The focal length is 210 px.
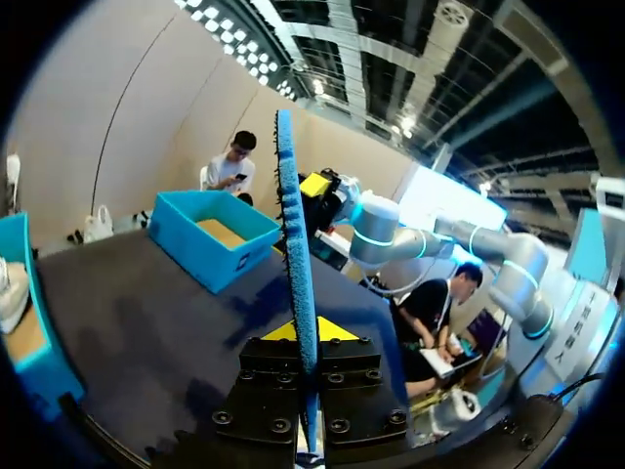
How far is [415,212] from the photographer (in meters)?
1.87

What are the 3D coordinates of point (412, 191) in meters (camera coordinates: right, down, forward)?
(1.061, -0.502, 1.928)

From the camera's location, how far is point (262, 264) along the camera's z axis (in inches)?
29.18

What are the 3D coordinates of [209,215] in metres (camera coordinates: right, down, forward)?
(-0.420, -0.099, 0.782)

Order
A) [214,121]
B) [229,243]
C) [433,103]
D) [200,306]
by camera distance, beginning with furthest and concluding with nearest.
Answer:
1. [433,103]
2. [214,121]
3. [229,243]
4. [200,306]

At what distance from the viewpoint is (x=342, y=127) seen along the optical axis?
2.34m

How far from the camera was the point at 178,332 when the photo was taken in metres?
0.32

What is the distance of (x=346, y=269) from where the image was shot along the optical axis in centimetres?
188.0

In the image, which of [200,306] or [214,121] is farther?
[214,121]

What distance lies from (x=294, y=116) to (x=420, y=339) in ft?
9.21

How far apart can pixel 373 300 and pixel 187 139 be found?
2081 mm

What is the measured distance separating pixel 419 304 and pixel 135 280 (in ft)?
5.19

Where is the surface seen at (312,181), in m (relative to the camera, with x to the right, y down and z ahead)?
(0.002, -0.071, 0.246)

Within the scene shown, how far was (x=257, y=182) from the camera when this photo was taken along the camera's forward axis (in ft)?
8.66

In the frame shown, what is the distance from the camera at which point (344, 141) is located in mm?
2341

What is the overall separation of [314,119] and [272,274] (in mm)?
2481

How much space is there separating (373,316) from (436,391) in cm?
173.2

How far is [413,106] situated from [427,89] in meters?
0.97

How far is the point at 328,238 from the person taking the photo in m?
1.88

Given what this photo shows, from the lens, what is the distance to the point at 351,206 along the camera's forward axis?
442 mm

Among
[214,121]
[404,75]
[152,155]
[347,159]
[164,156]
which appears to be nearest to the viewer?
[152,155]

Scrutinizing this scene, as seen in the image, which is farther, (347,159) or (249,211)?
(347,159)

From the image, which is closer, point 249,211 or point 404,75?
point 249,211
